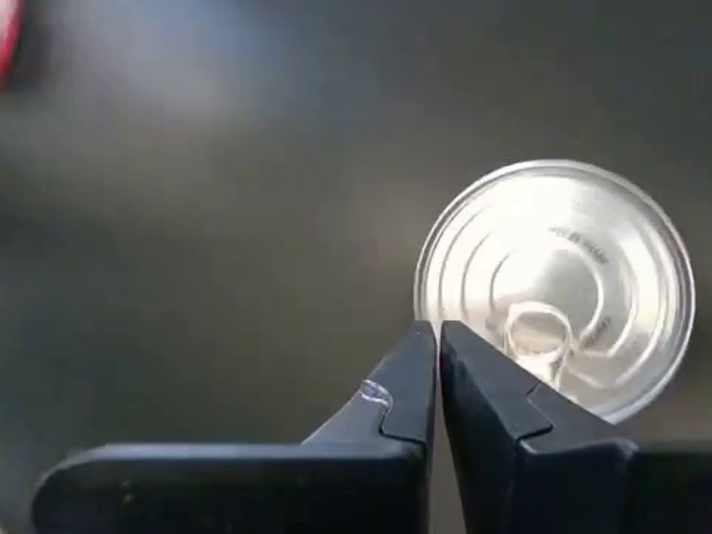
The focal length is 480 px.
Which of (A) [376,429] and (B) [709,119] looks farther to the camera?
(B) [709,119]

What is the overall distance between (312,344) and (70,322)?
16.0 cm

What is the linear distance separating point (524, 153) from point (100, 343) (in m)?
0.246

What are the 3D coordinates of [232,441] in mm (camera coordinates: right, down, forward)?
(-60, 86, 243)

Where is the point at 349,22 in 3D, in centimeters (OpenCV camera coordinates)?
(-0.3, -11.0, 21.6)

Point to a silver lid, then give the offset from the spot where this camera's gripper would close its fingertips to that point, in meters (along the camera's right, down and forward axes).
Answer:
(558, 289), offset (0.045, -0.011, 0.044)

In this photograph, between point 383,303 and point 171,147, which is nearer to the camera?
point 383,303

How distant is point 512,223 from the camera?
16.2 cm

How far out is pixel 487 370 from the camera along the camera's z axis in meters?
0.077

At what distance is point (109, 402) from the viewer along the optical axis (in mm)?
279

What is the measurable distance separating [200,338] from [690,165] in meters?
0.228

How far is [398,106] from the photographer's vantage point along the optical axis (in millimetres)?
206

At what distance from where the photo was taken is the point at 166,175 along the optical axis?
26.2 cm

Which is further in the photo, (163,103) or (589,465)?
(163,103)

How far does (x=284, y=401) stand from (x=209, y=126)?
14.1 centimetres

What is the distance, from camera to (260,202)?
0.775 feet

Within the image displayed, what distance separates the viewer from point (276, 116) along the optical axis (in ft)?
0.764

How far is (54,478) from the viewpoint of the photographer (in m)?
0.036
